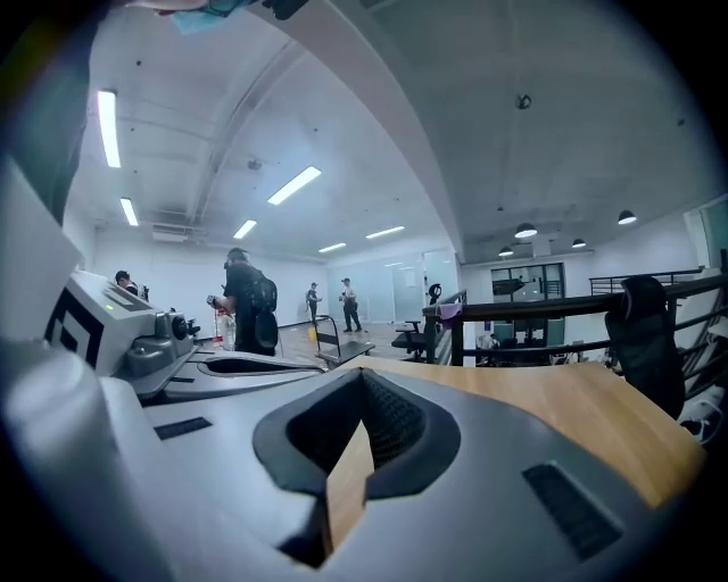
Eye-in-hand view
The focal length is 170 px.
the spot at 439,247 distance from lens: 16.2 ft.
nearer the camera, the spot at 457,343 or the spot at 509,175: The spot at 457,343.
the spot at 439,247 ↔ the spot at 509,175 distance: 9.1 ft.
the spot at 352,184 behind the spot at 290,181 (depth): 4.1 ft.
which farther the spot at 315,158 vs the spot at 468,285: The spot at 468,285.
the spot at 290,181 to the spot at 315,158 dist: 2.9 ft.
